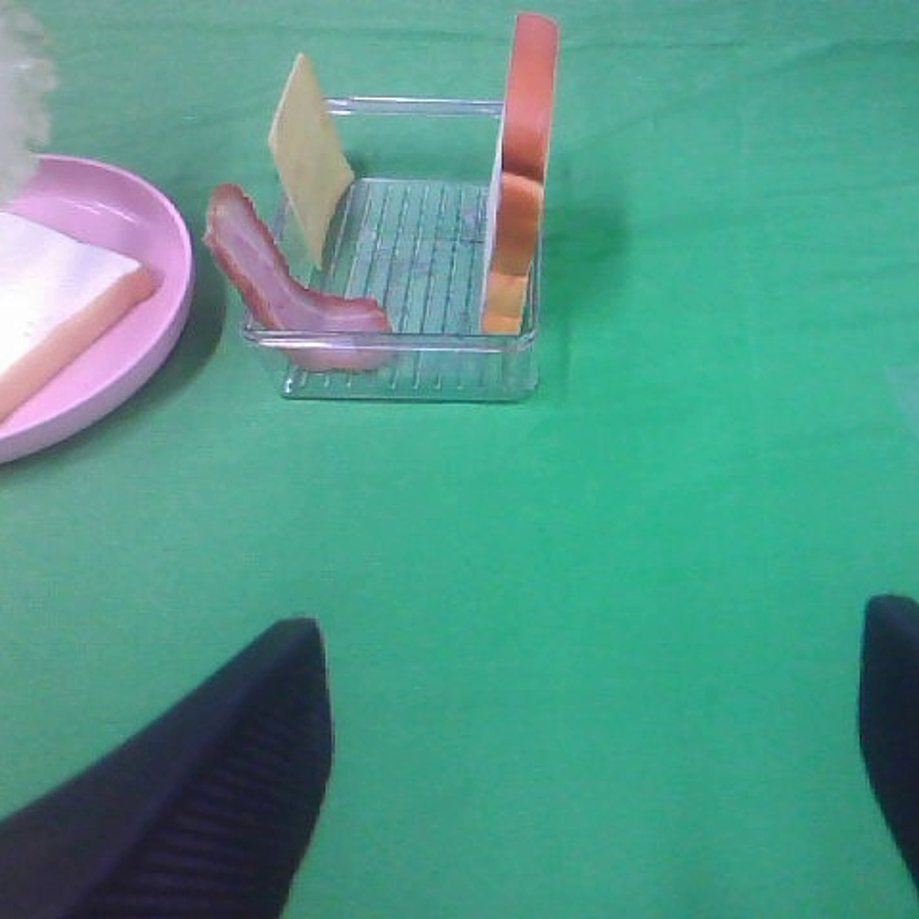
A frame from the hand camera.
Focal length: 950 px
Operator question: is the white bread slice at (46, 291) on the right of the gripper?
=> no
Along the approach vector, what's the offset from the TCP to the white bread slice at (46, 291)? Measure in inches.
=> About 14.4 inches along the axis.
